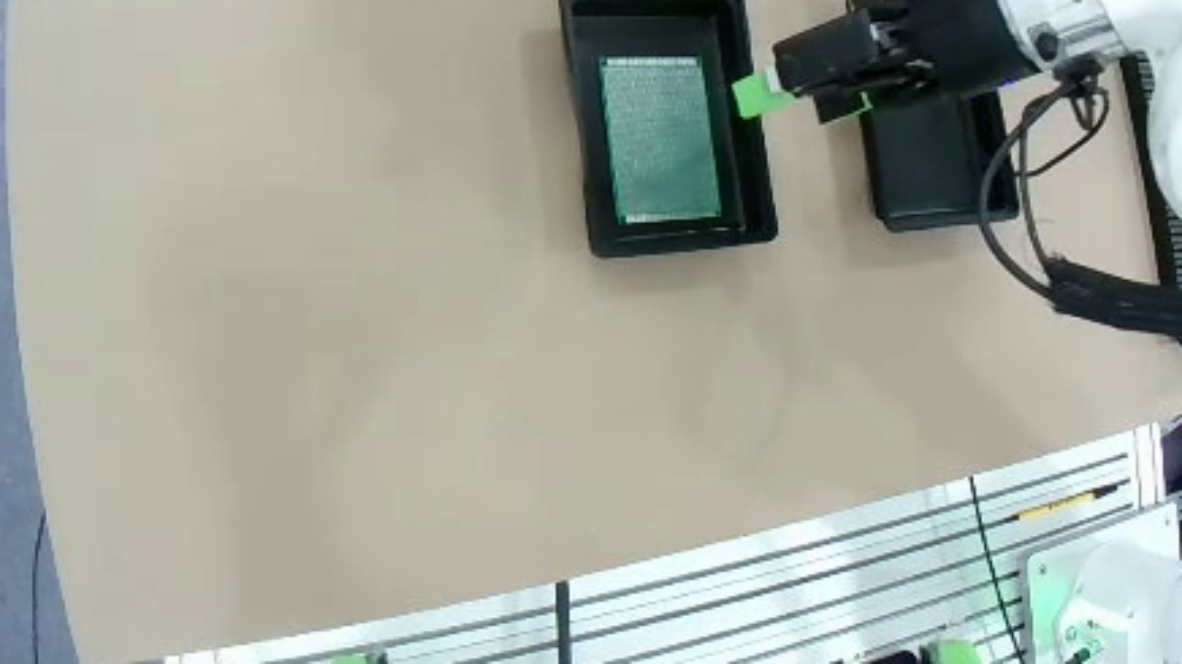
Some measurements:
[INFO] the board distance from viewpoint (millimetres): 685
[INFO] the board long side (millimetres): 119
